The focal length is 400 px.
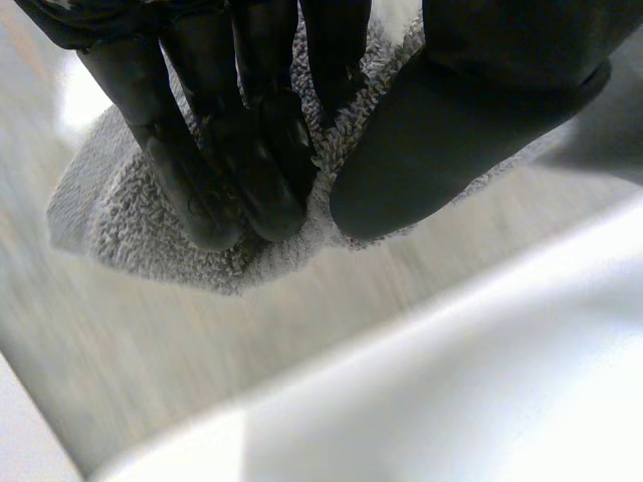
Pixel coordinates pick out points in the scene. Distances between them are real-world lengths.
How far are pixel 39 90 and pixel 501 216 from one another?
0.703 meters

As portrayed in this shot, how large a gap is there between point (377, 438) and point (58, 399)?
457 mm

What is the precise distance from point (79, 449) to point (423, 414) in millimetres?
499

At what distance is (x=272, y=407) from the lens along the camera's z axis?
0.615 metres

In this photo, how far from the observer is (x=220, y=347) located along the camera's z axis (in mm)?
597

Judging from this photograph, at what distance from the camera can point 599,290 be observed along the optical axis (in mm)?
568

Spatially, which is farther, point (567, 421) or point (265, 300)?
point (265, 300)

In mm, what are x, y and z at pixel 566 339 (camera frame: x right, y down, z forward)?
(312, 122, 500)

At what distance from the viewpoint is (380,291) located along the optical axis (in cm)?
63.2

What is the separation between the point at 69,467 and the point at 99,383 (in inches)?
4.95

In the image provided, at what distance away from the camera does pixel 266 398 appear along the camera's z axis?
61.7cm

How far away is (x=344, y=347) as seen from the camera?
2.068 ft

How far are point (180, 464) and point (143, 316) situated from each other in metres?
0.227

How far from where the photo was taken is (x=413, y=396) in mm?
519

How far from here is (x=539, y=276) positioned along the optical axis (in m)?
0.665

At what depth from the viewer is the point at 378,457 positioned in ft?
1.475

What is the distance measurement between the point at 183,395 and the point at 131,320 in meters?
0.138

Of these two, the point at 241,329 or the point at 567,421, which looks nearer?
the point at 567,421

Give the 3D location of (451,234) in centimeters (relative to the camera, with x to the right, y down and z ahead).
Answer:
(21.1, -1.6, 64.4)

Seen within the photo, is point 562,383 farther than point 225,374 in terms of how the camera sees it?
No

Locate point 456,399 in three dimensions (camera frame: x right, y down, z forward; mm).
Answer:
(165, 191, 483)
